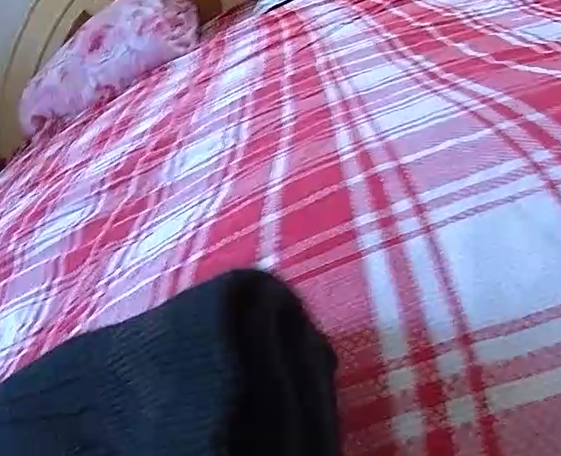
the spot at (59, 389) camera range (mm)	130
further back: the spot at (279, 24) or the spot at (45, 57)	spot at (45, 57)
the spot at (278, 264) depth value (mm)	197
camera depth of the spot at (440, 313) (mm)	142
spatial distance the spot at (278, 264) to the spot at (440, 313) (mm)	72
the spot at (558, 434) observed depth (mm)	102
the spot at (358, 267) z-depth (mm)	172
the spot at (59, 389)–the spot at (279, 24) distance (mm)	1034
